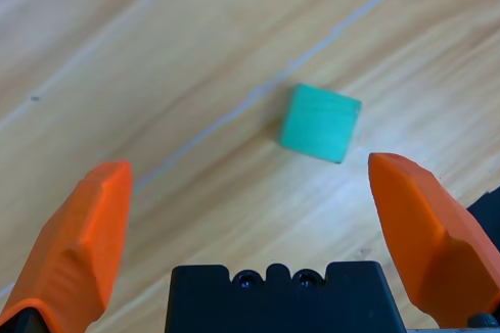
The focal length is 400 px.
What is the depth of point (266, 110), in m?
0.284
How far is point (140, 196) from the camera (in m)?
0.295
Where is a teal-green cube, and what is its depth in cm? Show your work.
Location: (321, 115)
Endpoints: (287, 113), (352, 133)
Apparent span = √((352 − 287)² + (133 − 113)²) = 68 px
True span ≈ 4.0 cm
Depth = focal length × true span / apparent span = 400 × 4.0 / 68 = 23.5 cm
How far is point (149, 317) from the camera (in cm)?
30.2
